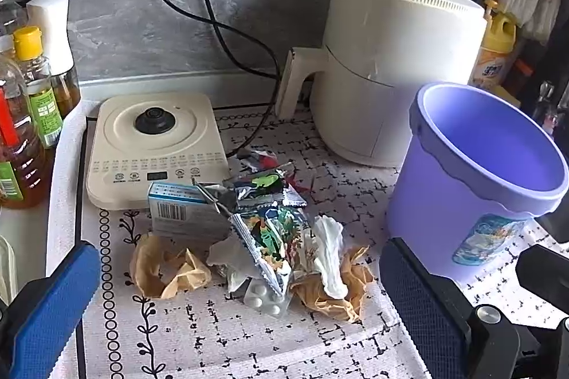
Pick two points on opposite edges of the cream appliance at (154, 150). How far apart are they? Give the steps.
Actual size ~ 17.1 cm
Endpoints: (90, 155), (222, 145)
Apparent size = sqrt((222 - 90)**2 + (155 - 145)**2) = 132 px
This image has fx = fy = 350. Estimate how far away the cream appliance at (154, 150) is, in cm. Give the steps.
Depth = focal length * actual size / apparent size = 350 * 17.1 / 132 = 45.3 cm
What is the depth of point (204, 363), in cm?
26.0
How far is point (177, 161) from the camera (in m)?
0.428
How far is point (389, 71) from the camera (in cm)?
38.8
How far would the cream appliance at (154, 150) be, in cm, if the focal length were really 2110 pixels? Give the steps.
Depth = focal length * actual size / apparent size = 2110 * 17.1 / 132 = 273.3 cm
